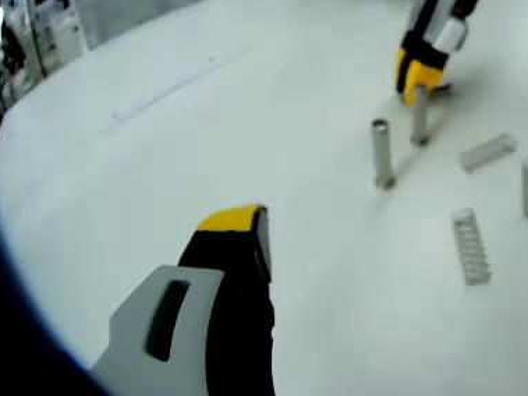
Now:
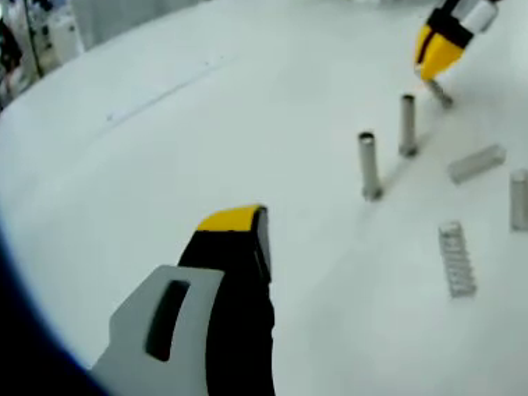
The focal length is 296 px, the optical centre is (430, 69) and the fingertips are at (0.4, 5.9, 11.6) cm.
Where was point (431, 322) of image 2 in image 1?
[444, 312]
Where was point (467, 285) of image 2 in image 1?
[482, 272]
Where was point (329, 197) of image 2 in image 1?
[339, 187]
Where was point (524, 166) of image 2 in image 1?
out of view
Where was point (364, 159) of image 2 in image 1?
[377, 147]
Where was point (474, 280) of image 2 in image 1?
[488, 267]
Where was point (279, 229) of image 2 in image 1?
[281, 227]
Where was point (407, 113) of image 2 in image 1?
[419, 102]
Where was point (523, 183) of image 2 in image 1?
out of view
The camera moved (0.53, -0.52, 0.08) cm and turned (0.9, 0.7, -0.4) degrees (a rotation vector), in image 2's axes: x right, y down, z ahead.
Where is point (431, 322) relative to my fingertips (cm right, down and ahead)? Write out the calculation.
Same point in image 1: (444, 312)
Lens distortion: too large to triangulate
Depth by eye ≈ 12.1 cm
Right of the camera ≈ 0.0 cm
Down from the camera ≈ 14.2 cm
Offset = (right, down, depth) − fingertips = (0.0, 14.2, 12.1) − (0.4, 5.9, 11.6) = (-0.4, 8.3, 0.5) cm
Between the fingers? no
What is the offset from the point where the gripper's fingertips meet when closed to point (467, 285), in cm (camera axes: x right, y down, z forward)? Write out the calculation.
Same point in image 1: (482, 272)
Lens distortion: significant, but it mostly cancels in the depth
Without the rotation = (482, 272) rotated by (-0.9, -0.7, 0.4) degrees = (477, 279)
Shift in x = 477 − 467 = 10 px
Pixels from centre = 477 − 430 = 47 px
Depth = (focal length × move right − pixels from centre × move ahead) ÷ shift = (296 × 0.53 − 47 × 0.08) ÷ 10 = (156.88 − 3.76) ÷ 10 = 153.12 ÷ 10 = 15.3 cm
Right of the camera ≈ 2.4 cm
Down from the camera ≈ 13.9 cm
Offset = (right, down, depth) − fingertips = (2.4, 13.9, 15.3) − (0.4, 5.9, 11.6) = (2.0, 8.0, 3.7) cm
Between the fingers? no
